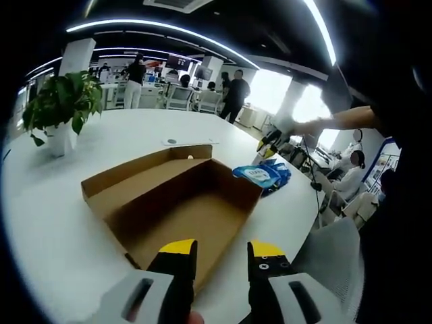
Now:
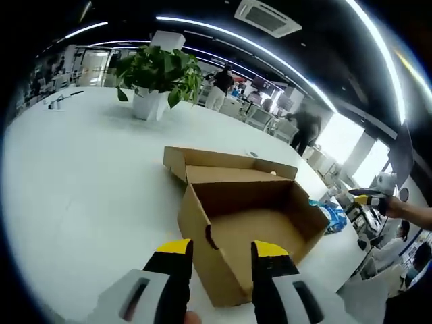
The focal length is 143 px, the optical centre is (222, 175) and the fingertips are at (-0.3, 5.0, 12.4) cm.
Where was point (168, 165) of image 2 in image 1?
[85, 200]
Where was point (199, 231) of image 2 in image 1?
[125, 258]
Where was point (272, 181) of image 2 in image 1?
[188, 169]
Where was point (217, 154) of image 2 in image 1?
[125, 165]
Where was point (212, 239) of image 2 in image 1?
[135, 263]
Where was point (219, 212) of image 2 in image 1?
[150, 222]
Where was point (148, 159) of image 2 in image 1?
[75, 198]
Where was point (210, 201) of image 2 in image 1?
[135, 217]
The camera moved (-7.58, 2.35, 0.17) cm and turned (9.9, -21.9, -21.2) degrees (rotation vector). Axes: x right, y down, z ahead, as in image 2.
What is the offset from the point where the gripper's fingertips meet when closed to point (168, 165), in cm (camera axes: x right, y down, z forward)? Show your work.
In image 1: (85, 200)
Lens distortion: too large to triangulate
Depth ≈ 25.7 cm
Right of the camera ≈ -10.3 cm
Down from the camera ≈ -2.1 cm
From the fingertips = (right, down, depth) − fingertips = (-10.3, -2.1, 25.7) − (-0.3, 5.0, 12.4) = (-10.0, -7.1, 13.3) cm
Between the fingers? no
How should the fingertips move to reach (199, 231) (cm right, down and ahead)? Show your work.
In image 1: (125, 258)
Lens distortion: too large to triangulate
Depth ≈ 15.6 cm
Right of the camera ≈ -2.7 cm
Down from the camera ≈ 6.4 cm
From the fingertips = (right, down, depth) − fingertips = (-2.7, 6.4, 15.6) − (-0.3, 5.0, 12.4) = (-2.4, 1.4, 3.2) cm
Between the fingers? no
